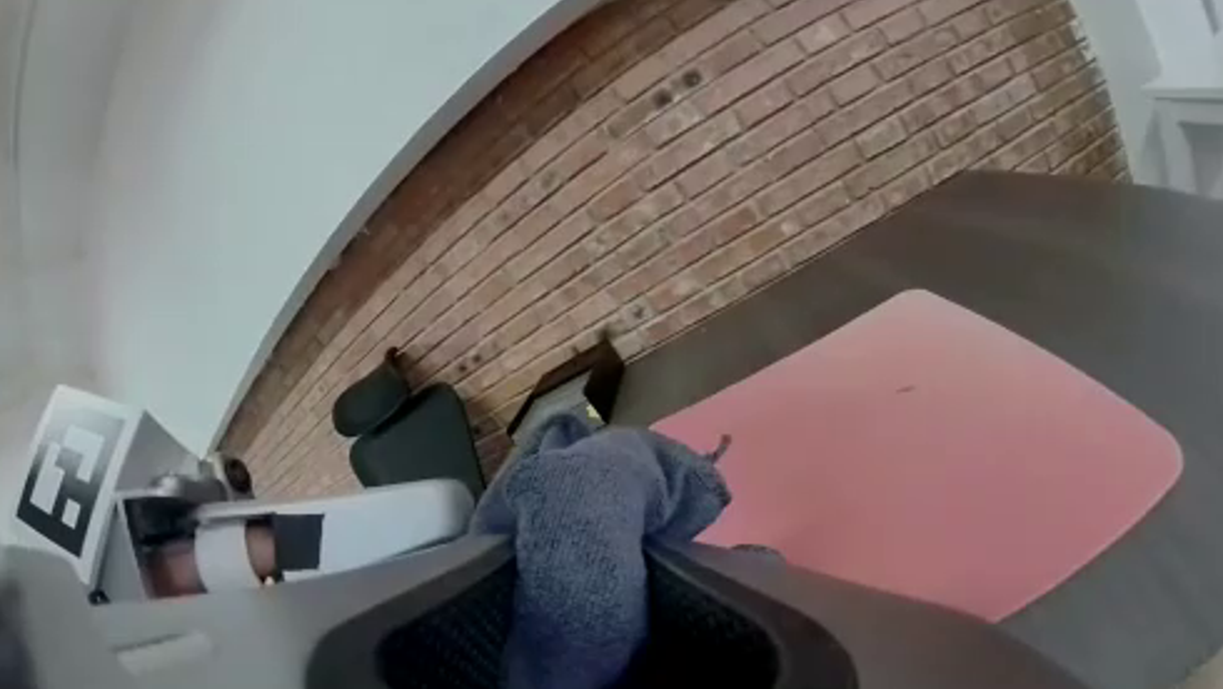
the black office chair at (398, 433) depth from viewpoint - 40.0 inches
